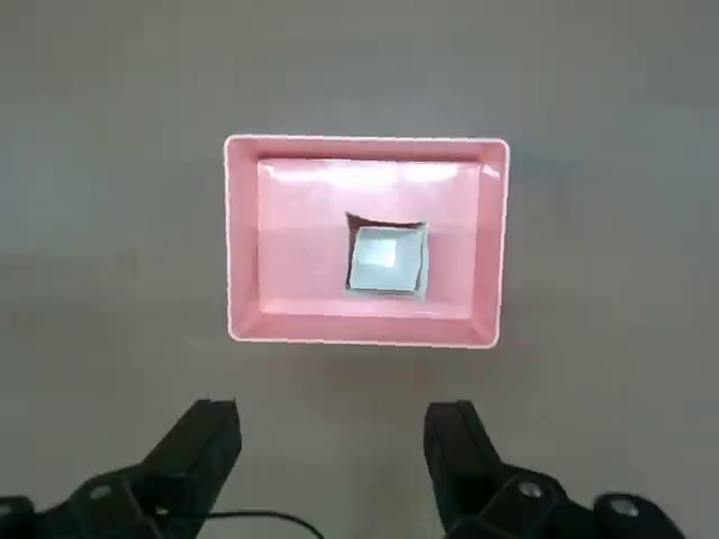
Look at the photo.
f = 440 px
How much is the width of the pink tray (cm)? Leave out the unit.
32.1
